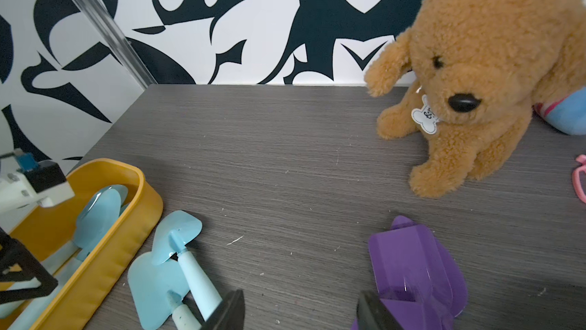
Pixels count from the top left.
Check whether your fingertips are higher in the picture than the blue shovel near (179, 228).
no

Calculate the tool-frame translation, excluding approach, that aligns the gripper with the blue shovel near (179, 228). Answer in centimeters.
17.3cm left, 11.7cm down

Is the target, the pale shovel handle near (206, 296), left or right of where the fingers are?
left

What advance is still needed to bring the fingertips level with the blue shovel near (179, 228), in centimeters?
~18.4cm

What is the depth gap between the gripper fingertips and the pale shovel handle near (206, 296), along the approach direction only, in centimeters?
~10.9cm

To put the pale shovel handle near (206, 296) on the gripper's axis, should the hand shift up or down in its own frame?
down

